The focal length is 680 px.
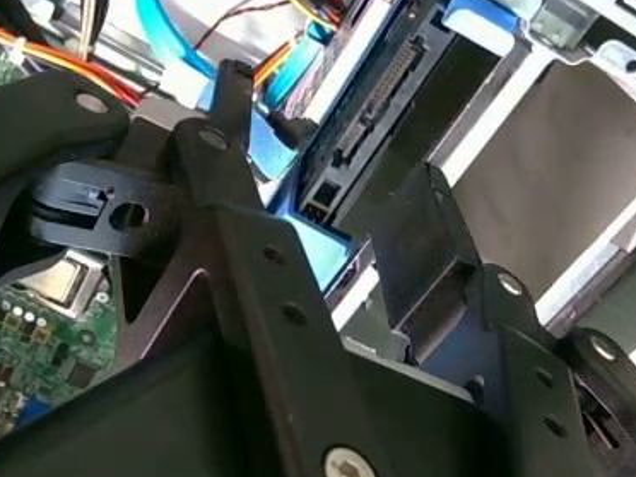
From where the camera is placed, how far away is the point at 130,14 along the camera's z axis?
312 mm

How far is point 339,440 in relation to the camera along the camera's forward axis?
0.225 feet

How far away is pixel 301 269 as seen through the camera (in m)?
0.090

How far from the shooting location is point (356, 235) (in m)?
0.194

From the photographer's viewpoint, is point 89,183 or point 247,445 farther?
point 89,183

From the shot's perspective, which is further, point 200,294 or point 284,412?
point 200,294

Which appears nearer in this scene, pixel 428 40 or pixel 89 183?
pixel 89 183

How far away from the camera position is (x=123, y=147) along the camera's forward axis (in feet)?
0.354

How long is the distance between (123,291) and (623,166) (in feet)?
0.475

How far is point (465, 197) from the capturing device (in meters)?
0.323

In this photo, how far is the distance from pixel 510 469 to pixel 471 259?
5.2 centimetres

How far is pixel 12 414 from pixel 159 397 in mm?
408

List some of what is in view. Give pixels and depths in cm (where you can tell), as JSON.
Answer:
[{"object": "blue data cable", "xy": [161, 19]}, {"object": "disk", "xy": [373, 135], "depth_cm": 17.8}]

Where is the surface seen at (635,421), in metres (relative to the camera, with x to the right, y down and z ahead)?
(0.049, 0.028, 0.109)

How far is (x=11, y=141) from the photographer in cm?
8.7

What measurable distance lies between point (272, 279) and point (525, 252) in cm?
18.5

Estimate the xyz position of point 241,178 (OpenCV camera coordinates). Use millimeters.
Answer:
(-12, -10, 107)

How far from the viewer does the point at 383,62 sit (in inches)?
6.75
